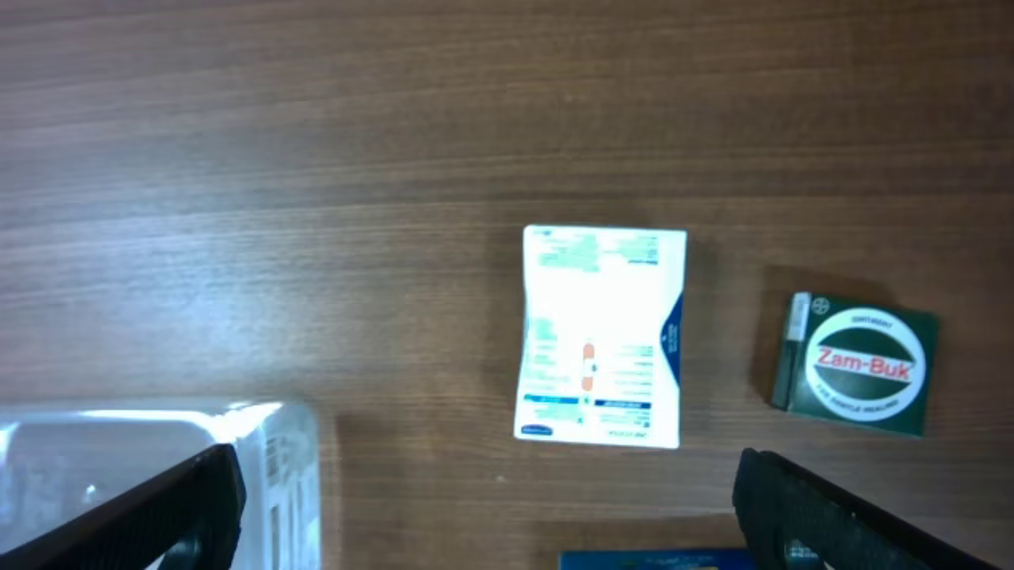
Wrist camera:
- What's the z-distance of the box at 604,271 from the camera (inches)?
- 10.0 inches
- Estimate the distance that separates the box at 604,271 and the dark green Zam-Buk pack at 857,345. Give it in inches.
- 5.2 inches
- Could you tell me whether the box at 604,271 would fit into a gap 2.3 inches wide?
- no
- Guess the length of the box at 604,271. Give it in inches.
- 4.2 inches
